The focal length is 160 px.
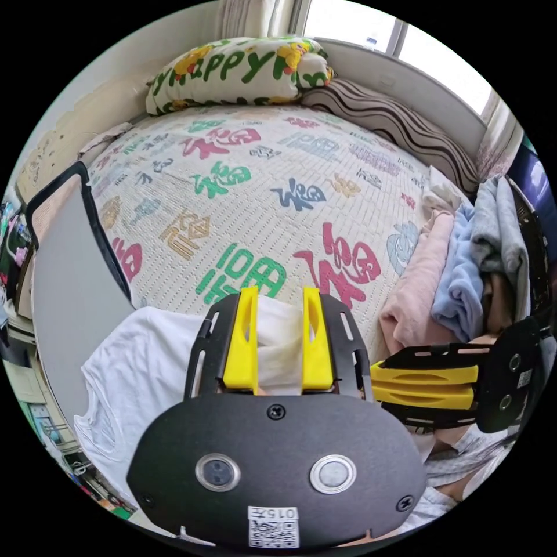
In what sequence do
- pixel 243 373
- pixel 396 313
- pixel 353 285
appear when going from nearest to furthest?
pixel 243 373, pixel 396 313, pixel 353 285

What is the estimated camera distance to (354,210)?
269 millimetres

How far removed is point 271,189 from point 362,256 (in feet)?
0.640

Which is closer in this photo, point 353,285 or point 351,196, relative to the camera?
point 353,285

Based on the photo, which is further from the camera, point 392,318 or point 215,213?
point 215,213

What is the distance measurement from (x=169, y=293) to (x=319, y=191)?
1.009 feet

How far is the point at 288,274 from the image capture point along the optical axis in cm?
21.8

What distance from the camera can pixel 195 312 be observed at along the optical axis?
0.634 feet

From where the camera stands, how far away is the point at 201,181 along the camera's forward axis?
10.38 inches

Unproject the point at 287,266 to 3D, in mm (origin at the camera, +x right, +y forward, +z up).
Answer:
(10, 221, 25)

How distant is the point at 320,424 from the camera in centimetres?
4.2

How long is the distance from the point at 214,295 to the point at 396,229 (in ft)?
1.143

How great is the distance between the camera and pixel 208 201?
24.8cm

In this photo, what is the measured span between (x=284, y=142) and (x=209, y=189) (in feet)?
0.862

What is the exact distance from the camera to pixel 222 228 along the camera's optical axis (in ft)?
0.762

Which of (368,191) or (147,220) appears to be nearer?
(147,220)

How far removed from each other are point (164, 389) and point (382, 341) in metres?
0.286

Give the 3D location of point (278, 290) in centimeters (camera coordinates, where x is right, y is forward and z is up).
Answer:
(-0.2, 21.0, -0.7)

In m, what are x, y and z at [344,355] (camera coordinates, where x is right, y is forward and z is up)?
(0.031, 0.071, -0.034)

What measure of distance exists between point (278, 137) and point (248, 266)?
410 mm

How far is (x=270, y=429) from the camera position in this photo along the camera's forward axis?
0.133ft

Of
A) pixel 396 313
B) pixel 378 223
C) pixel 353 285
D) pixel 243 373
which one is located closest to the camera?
pixel 243 373

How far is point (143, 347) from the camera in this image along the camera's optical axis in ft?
0.481
